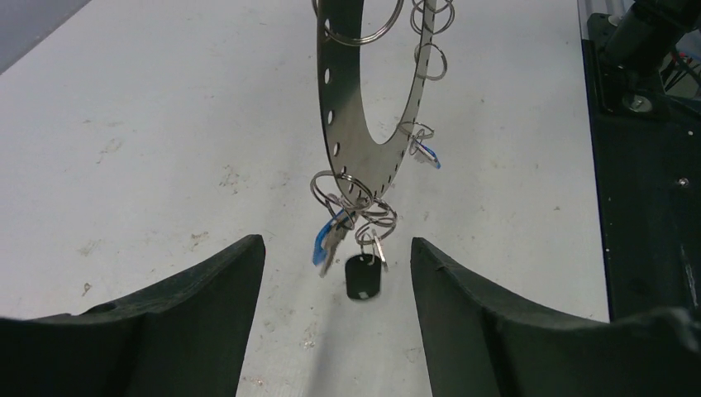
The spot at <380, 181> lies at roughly 168 millimetres from the camera.
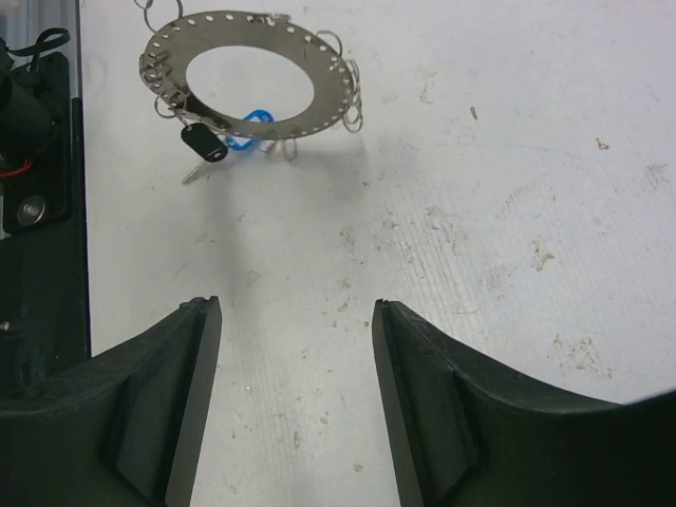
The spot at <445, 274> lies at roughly 330 millimetres from the camera.
